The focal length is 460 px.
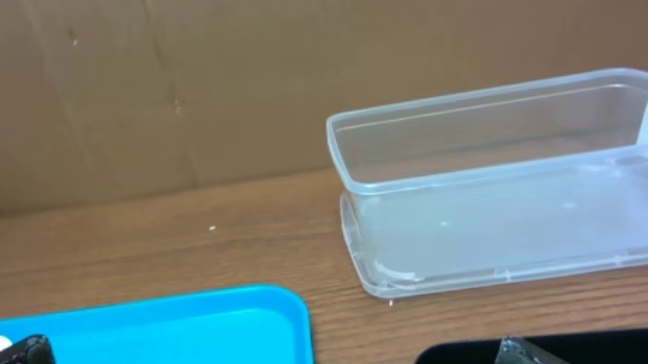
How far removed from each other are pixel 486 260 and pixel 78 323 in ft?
1.15

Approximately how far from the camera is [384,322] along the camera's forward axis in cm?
35.6

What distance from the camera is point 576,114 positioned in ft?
1.68

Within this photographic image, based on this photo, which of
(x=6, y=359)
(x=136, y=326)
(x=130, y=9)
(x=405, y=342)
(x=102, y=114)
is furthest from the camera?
(x=102, y=114)

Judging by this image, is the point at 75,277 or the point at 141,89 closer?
the point at 75,277

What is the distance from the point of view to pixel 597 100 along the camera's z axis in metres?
0.51

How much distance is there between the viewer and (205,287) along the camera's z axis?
0.42m

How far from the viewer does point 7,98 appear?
54.6 centimetres

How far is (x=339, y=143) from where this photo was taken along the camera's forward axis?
1.551 ft

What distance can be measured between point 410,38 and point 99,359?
47.2 cm

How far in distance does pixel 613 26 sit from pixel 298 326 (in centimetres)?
51.6

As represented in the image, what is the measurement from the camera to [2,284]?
46.0 cm

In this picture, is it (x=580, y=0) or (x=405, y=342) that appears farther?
(x=580, y=0)

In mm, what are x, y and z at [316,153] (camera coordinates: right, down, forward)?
(-11, -39, 620)

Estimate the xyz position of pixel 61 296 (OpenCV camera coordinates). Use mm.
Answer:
(-264, 116, 430)

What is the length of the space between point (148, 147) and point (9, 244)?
0.714 ft

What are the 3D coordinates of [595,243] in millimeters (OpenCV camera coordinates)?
(214, 49, 387)

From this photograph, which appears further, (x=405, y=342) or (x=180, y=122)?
(x=180, y=122)

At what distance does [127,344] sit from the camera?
0.36 metres

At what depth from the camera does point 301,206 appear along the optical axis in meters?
0.54

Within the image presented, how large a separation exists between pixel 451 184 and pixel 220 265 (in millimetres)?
239

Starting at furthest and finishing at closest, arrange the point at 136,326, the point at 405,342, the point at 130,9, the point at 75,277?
the point at 130,9
the point at 75,277
the point at 136,326
the point at 405,342

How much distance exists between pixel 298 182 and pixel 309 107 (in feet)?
0.32
